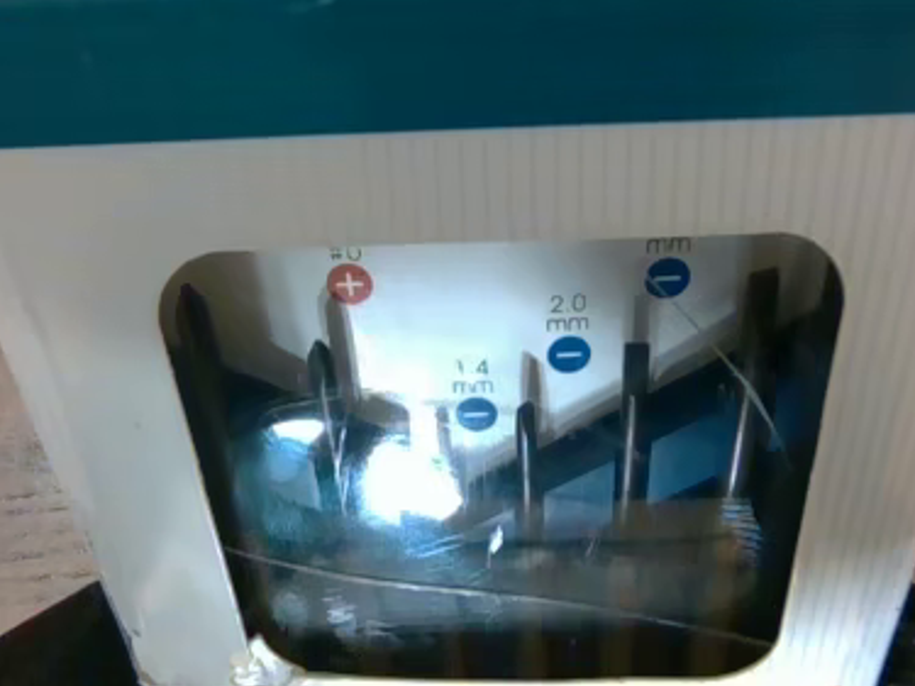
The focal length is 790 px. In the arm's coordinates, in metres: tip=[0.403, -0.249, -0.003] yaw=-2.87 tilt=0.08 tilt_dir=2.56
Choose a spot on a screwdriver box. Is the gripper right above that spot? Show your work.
Screwdriver box: at (494, 218)
Spot straight below the gripper: (493, 631)
Gap right in the image ≈ -0.001 m
Gap up in the image ≈ 0.057 m
Image right, in the arm's axes = (cos(yaw), sin(yaw)) = (cos(-2.87), sin(-2.87)) = (-0.963, -0.268)
Image up, in the arm's axes = (-sin(yaw), cos(yaw)) = (0.268, -0.963)
Move = gap right × image right + gap up × image up = -0.001 × (-0.963, -0.268) + 0.057 × (0.268, -0.963) = (0.016, -0.055) m
New position = tip + move = (0.403, -0.249) + (0.016, -0.055) = (0.419, -0.304) m
Length of the move = √(0.016² + (-0.055)²) = 0.057 m
Lined up (within 0.02 m)? 0.057 ≥ 0.02, so no
